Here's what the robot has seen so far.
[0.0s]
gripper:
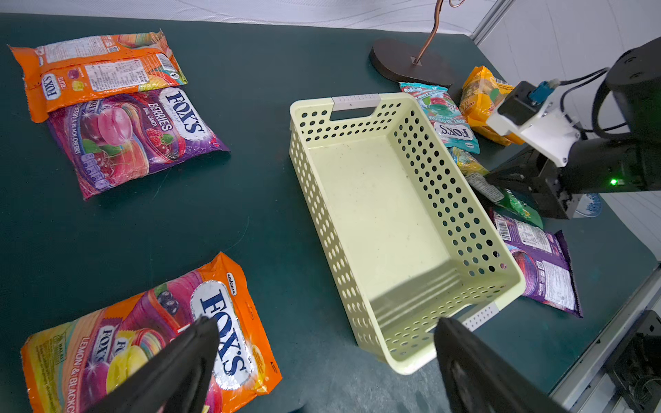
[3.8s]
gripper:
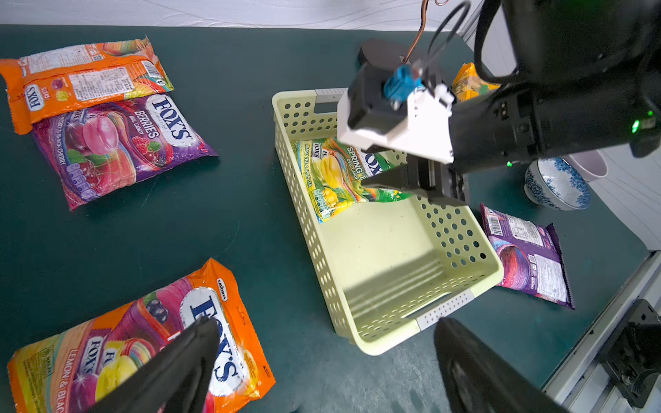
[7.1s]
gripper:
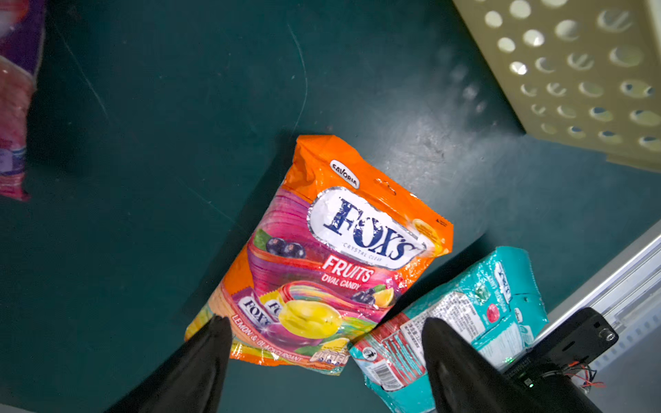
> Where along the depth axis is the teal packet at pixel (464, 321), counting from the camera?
approx. 191 mm
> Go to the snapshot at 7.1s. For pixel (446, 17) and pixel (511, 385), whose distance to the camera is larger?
pixel (446, 17)
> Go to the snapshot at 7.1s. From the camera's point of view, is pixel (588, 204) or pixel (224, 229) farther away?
pixel (588, 204)
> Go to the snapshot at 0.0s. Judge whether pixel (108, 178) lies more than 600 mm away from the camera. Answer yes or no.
no
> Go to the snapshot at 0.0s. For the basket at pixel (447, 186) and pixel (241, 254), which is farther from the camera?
the basket at pixel (447, 186)
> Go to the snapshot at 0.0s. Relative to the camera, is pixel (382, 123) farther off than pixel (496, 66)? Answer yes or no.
no
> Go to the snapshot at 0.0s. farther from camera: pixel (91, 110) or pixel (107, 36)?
pixel (107, 36)
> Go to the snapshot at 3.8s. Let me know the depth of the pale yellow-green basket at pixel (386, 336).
approx. 207 mm
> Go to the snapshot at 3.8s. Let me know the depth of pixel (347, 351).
approx. 269 mm
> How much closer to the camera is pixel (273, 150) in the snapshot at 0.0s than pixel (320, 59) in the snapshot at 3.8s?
133 mm
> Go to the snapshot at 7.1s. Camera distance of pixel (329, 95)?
approx. 141 mm
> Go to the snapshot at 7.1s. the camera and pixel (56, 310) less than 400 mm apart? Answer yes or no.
yes
